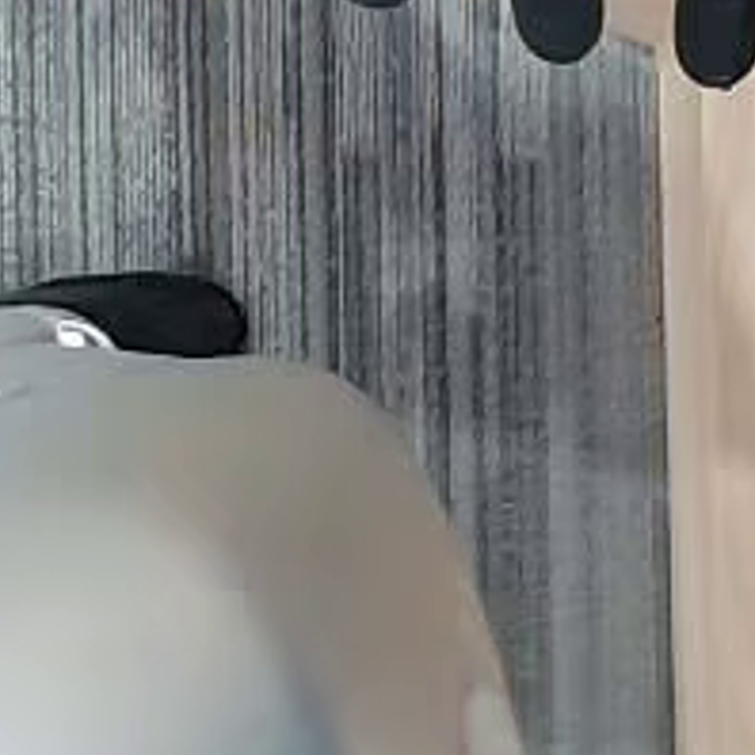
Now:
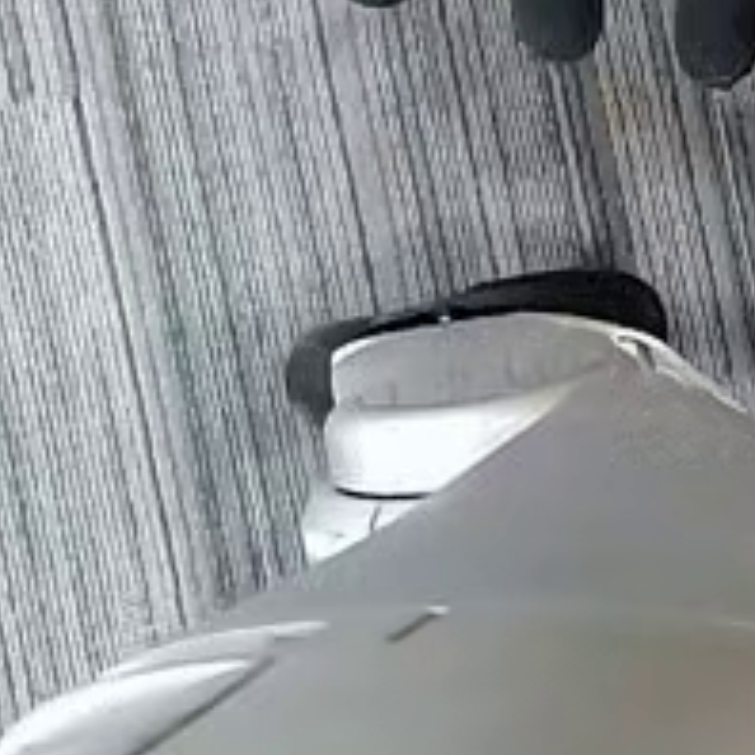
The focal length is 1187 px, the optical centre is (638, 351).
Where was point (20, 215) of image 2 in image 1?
out of view
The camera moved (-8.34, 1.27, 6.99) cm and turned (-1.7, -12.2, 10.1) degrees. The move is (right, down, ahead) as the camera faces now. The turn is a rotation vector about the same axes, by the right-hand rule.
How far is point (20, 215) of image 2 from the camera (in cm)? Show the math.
In image 1: out of view, so can't triangulate
Estimated depth ≈ 56.2 cm
